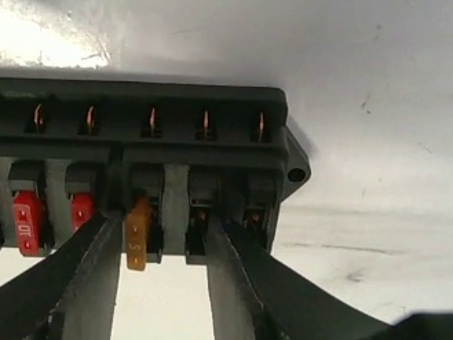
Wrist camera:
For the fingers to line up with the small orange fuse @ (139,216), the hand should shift 4 mm left.
